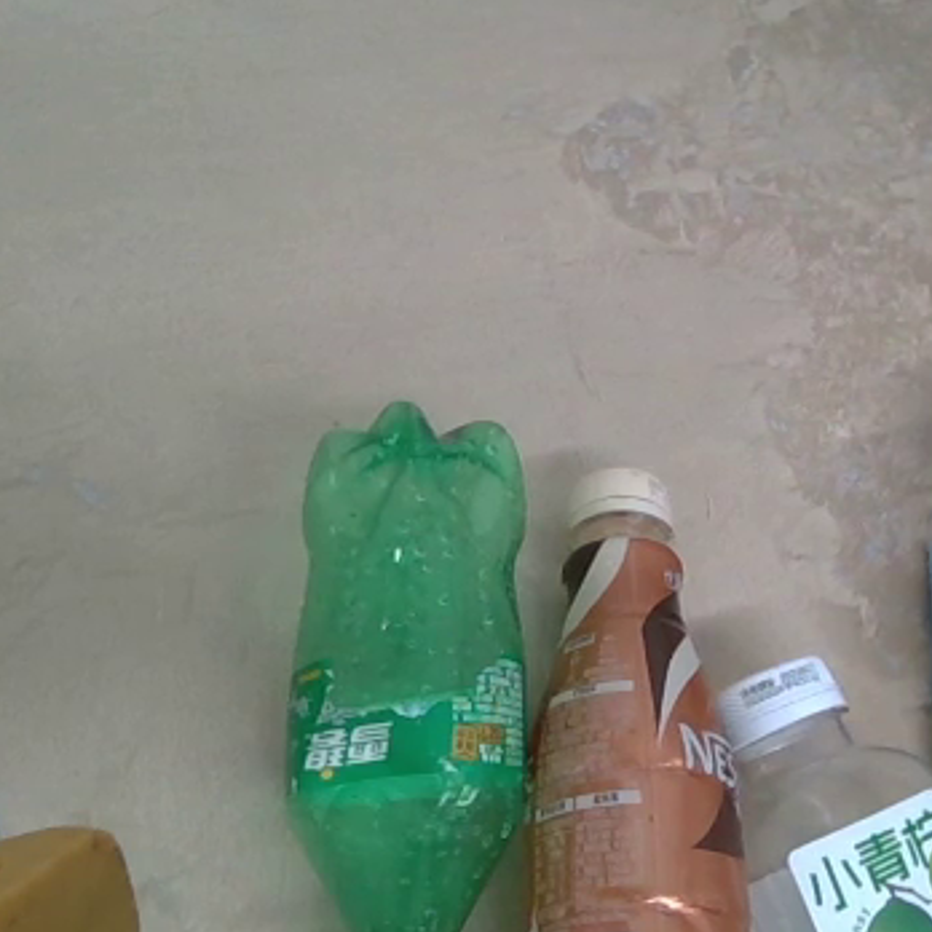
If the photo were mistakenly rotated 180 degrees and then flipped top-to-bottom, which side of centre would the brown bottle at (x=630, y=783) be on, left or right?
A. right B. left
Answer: B
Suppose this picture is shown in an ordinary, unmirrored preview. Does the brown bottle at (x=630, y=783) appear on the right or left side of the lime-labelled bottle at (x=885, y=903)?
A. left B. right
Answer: A
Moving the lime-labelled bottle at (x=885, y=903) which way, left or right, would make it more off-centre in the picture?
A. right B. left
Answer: A
